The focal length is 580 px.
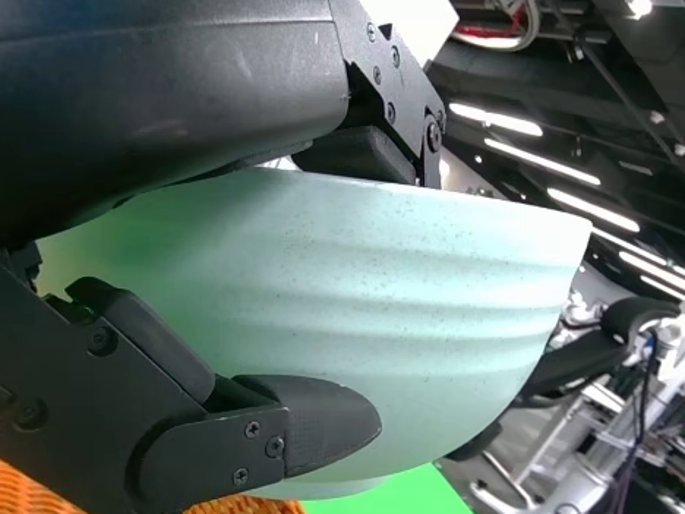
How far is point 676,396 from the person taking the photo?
2466mm

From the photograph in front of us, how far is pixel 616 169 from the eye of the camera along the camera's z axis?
21.631 ft

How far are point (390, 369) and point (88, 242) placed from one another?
63mm

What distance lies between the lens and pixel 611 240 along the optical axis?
6.75m

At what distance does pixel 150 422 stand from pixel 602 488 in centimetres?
273.3

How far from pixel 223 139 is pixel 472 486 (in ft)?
9.85

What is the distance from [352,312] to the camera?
0.10 m

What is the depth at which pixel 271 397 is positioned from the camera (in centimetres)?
9.0

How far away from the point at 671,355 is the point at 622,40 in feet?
11.36

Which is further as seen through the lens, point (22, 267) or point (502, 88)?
point (502, 88)

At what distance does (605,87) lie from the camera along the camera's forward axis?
216.75 inches

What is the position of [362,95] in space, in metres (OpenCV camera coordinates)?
(0.004, -0.028, 0.101)

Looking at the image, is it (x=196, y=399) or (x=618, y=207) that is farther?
(x=618, y=207)

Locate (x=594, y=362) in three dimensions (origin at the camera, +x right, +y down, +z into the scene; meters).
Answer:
(0.803, 0.335, 1.777)

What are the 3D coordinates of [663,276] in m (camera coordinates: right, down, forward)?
(3.890, 0.229, 6.758)

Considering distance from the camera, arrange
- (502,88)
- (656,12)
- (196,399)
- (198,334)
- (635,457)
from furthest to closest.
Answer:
1. (502,88)
2. (656,12)
3. (635,457)
4. (198,334)
5. (196,399)

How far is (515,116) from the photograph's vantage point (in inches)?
256.13

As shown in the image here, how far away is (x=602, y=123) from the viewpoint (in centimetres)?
621.3

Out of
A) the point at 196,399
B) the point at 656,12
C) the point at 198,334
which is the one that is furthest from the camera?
the point at 656,12

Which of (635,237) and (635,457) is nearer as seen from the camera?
(635,457)

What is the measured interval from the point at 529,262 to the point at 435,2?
2.63m

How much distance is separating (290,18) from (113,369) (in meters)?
0.05

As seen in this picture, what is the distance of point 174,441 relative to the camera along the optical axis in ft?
0.24
